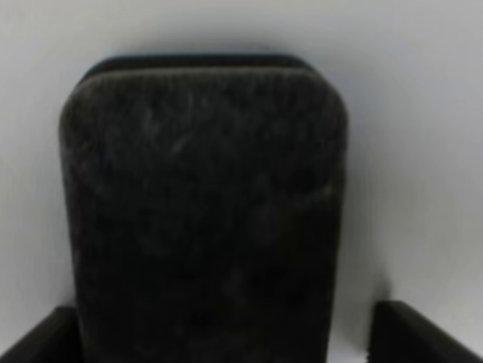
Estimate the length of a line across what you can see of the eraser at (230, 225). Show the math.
Physical span ≈ 4.9 cm
Edge pixels: (69, 225), (340, 225)
Apparent span = 340 - 69 = 271 px
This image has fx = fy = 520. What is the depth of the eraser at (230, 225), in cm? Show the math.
Distance from the camera = focal length · physical span / apparent span = 520 · 4.9 / 271 = 9.4 cm
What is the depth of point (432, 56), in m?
0.103
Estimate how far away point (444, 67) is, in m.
0.104
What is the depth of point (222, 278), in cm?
9.3
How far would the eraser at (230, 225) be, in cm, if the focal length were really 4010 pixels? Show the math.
Distance from the camera = focal length · physical span / apparent span = 4010 · 4.9 / 271 = 72.5 cm
